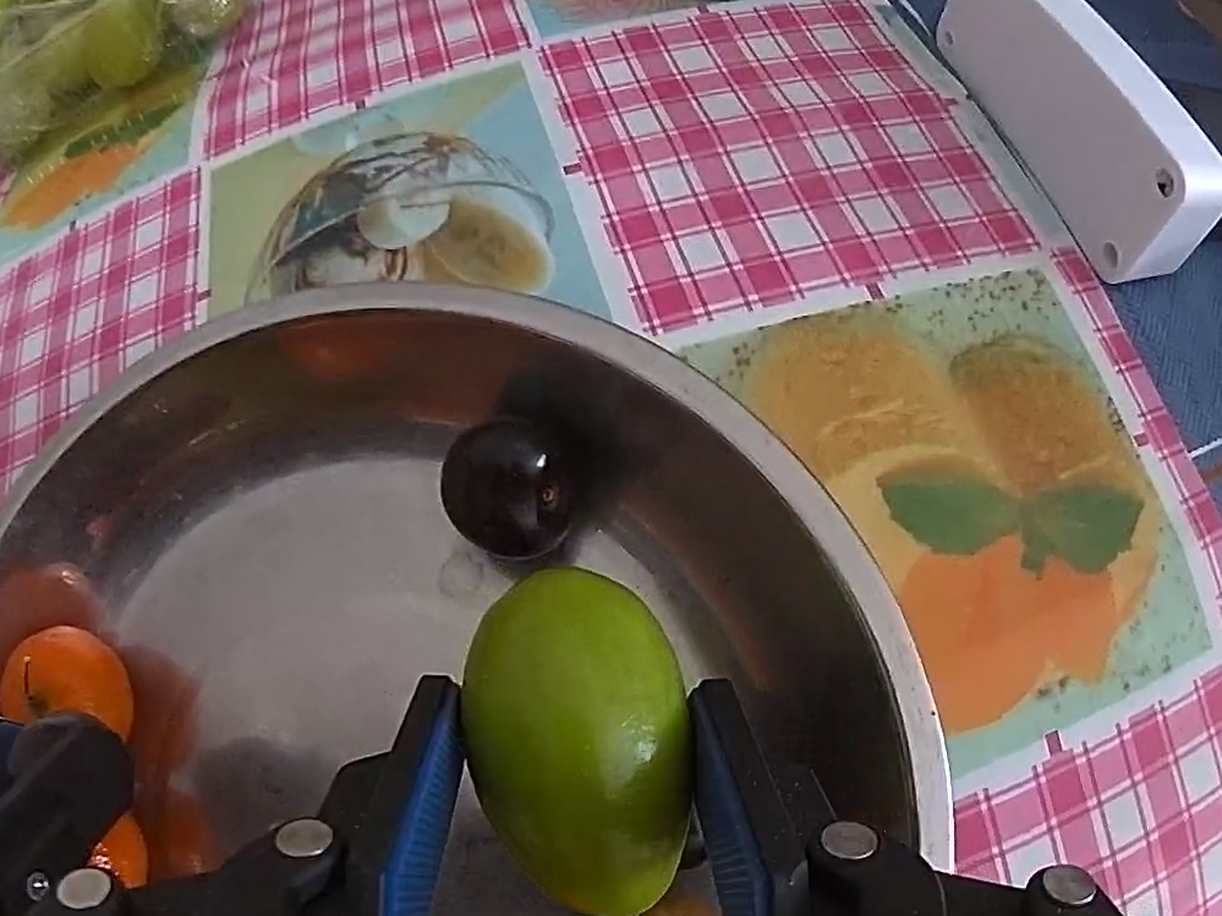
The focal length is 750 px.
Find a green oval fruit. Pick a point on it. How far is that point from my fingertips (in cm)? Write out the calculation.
Where the fingertips would meet: pixel (573, 706), depth ≈ 12.9 cm
Green oval fruit: pixel (576, 705), depth ≈ 10.5 cm
Ahead = object depth - fingertip depth = 10.5 - 12.9 = -2.4 cm
Right of the fingertips ≈ 0.0 cm
Down from the fingertips ≈ -0.7 cm
Total distance = √(ahead² + right² + down²) = √((-2.4)² + 0.0² + (-0.7)²) = 2.5 cm
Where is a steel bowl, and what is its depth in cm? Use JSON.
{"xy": [244, 500], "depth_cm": 17.7}
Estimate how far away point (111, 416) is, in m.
0.16
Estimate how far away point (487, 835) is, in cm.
14.7
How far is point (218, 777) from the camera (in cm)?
15.7
